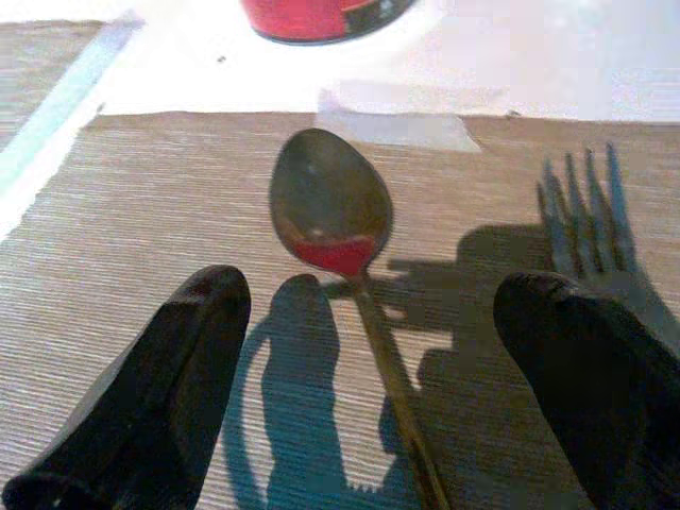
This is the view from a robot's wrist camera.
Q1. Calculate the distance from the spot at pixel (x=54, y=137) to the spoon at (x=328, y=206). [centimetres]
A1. 15.7

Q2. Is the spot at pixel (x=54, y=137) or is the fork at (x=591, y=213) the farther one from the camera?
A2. spot at pixel (x=54, y=137)

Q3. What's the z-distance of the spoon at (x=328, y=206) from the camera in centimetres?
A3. 15.3

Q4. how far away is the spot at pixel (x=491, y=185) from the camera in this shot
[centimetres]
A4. 15.4

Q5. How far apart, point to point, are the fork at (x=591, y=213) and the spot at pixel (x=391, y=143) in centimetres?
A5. 7.6

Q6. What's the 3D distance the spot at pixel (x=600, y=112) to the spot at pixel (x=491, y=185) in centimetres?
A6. 6.0

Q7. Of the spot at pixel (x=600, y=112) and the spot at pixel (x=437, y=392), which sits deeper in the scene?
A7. spot at pixel (x=600, y=112)

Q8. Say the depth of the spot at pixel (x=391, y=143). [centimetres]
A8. 17.3

